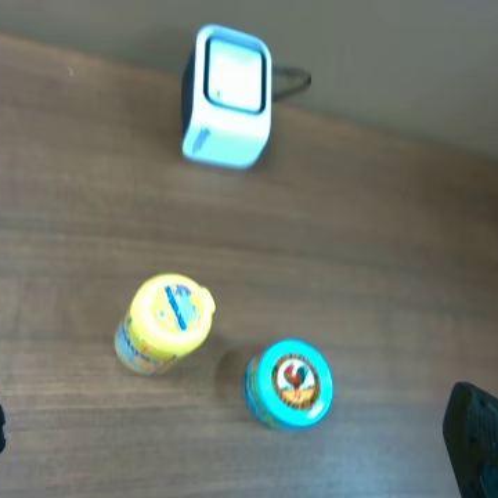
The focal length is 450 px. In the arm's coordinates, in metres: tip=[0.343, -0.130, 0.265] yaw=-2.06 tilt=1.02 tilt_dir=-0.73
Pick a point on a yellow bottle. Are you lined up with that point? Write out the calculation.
Yellow bottle: pixel (165, 324)
Spot straight below the gripper: (75, 475)
Gap right in the image ≈ 0.034 m
Gap up in the image ≈ 0.087 m
Image right, in the arm's axes = (cos(yaw), sin(yaw)) = (cos(-2.06), sin(-2.06)) = (-0.470, -0.883)
Image up, in the arm's axes = (-sin(yaw), cos(yaw)) = (0.883, -0.470)
Move = gap right × image right + gap up × image up = 0.034 × (-0.470, -0.883) + 0.087 × (0.883, -0.470) = (0.061, -0.071) m
New position = tip + move = (0.343, -0.130) + (0.061, -0.071) = (0.404, -0.201) m
Distance to move = √(0.061² + (-0.071)²) = 0.094 m
Lined up (within 0.02 m)? 0.094 ≥ 0.02, so no
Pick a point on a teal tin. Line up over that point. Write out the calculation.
Teal tin: pixel (288, 379)
Spot straight below the gripper: (75, 475)
Gap right in the image ≈ 0.159 m
Gap up in the image ≈ 0.076 m
Image right, in the arm's axes = (cos(yaw), sin(yaw)) = (cos(-2.06), sin(-2.06)) = (-0.470, -0.883)
Image up, in the arm's axes = (-sin(yaw), cos(yaw)) = (0.883, -0.470)
Move = gap right × image right + gap up × image up = 0.159 × (-0.470, -0.883) + 0.076 × (0.883, -0.470) = (-0.008, -0.176) m
New position = tip + move = (0.343, -0.130) + (-0.008, -0.176) = (0.335, -0.306) m
Distance to move = √((-0.008)² + (-0.176)²) = 0.176 m
Lined up already (within 0.02 m)? 0.176 ≥ 0.02, so no
